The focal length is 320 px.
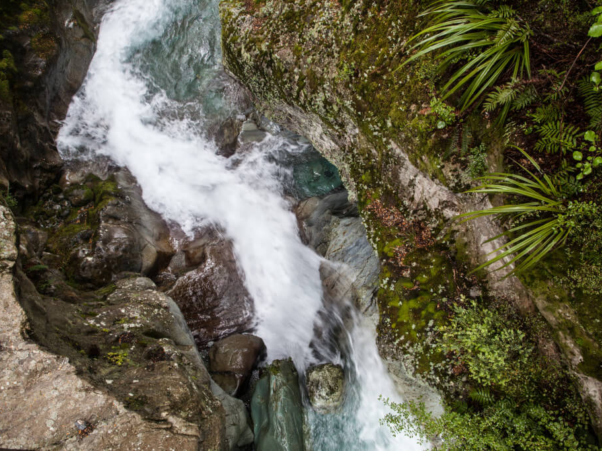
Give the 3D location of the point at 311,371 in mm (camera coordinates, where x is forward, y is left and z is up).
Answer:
(7134, -221, -3227)

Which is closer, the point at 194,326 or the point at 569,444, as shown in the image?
the point at 569,444

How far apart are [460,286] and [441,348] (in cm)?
89

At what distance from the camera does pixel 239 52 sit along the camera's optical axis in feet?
22.0

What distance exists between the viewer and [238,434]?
20.6ft

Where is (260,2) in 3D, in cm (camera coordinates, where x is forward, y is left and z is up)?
(644, 83, 447)

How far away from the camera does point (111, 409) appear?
3.92 m

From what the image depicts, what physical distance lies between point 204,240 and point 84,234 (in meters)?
2.92

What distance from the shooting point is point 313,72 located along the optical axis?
214 inches

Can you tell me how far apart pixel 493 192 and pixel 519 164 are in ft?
1.28

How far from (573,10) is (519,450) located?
4853mm

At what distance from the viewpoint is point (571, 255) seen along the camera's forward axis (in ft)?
12.2

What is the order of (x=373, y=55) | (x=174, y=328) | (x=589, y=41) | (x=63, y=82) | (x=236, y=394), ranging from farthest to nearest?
(x=63, y=82) → (x=236, y=394) → (x=174, y=328) → (x=373, y=55) → (x=589, y=41)

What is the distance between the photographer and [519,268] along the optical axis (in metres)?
3.74

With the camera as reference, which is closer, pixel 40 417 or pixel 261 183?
pixel 40 417

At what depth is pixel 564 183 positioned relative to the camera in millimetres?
3466

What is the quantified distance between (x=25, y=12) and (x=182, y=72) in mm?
4120

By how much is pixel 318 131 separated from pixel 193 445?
5487mm

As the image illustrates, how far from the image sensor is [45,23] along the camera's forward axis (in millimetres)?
8664

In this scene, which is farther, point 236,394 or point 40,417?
point 236,394

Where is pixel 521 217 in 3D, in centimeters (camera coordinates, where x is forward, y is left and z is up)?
(383, -253, 9)

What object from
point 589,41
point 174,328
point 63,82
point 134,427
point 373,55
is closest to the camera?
point 589,41

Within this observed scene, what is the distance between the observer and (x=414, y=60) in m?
4.32
